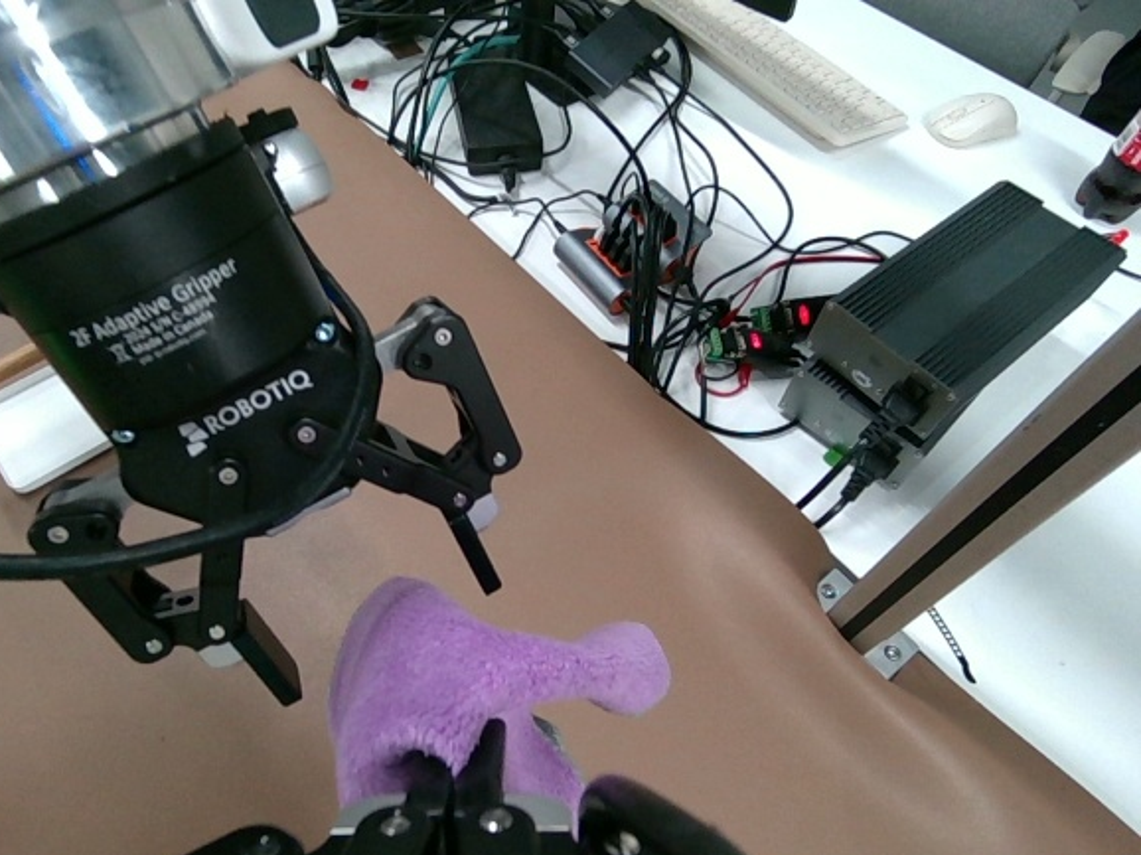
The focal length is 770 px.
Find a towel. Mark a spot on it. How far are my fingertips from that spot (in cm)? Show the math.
Where the fingertips would meet: pixel (463, 755), depth ≈ 16.4 cm
Towel: pixel (427, 672), depth ≈ 16.4 cm
Ahead = object depth - fingertip depth = 16.4 - 16.4 = 0.0 cm
Right of the fingertips ≈ -0.8 cm
Down from the fingertips ≈ -1.8 cm
Straight-line distance = √(ahead² + right² + down²) = √(0.0² + (-0.8)² + (-1.8)²) = 2.0 cm
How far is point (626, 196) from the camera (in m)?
0.724
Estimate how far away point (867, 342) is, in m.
0.565
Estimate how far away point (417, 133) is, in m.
0.833
